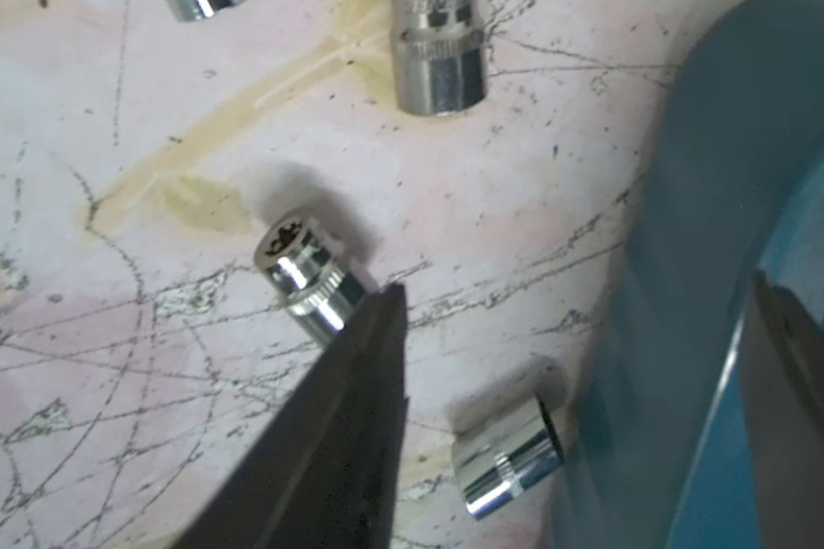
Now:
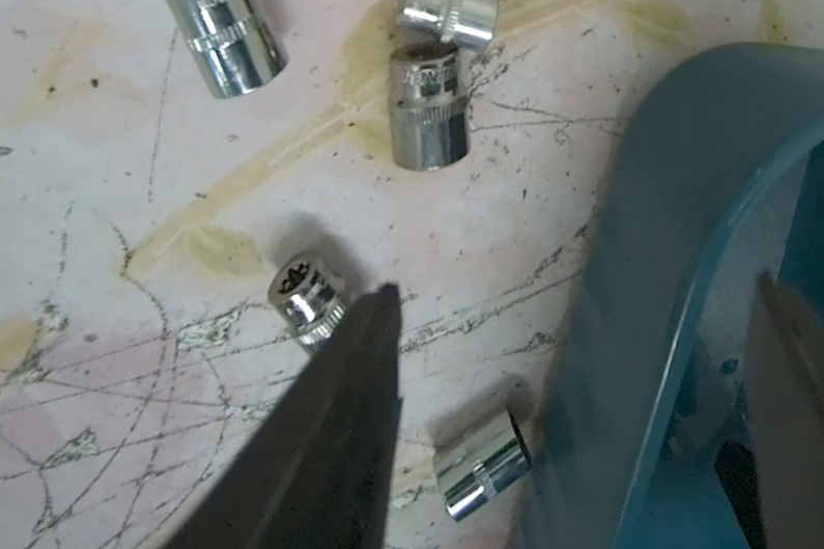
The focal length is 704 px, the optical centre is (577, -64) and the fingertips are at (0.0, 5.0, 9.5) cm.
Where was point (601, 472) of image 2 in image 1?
[645, 469]
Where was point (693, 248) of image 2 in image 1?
[762, 216]
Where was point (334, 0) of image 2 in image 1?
out of view
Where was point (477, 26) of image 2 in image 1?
out of view
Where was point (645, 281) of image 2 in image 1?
[700, 255]
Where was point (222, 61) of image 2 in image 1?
out of view
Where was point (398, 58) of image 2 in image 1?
out of view
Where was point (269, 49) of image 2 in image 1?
out of view
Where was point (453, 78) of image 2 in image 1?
[466, 7]
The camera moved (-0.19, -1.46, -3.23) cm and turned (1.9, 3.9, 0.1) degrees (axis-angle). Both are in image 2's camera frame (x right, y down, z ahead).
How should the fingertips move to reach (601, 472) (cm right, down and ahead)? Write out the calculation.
Same point in image 1: (645, 469)
Lens distortion: small, but non-square pixels can throw off triangulation
Estimated depth ~ 17.3 cm
Right of the camera ~ 0.6 cm
Down from the camera ~ 12.4 cm
Offset = (right, down, depth) - fingertips = (0.6, 12.4, 17.3) - (0.0, 5.0, 9.5) = (0.6, 7.4, 7.8) cm
Would closing now pinch that exact spot? no
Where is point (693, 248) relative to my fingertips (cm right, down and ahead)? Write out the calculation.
Same point in image 1: (762, 216)
Lens distortion: small
Without the rotation = (762, 216) rotated by (-1.9, -3.9, -0.1) degrees = (714, 239)
Shift in x = 714 - 693 = 21 px
Pixels from centre = 714 - 577 = 137 px
Depth = (focal length * move right - pixels from centre * move ahead) / shift = (704 * (-0.19) - 137 * (-3.23)) / 21 = (-133.76 - (-442.51)) / 21 = 308.75 / 21 = 14.7 cm
Right of the camera ~ 2.4 cm
Down from the camera ~ 6.1 cm
Offset = (right, down, depth) - fingertips = (2.4, 6.1, 14.7) - (0.0, 5.0, 9.5) = (2.4, 1.1, 5.2) cm
Would closing now pinch that exact spot? no
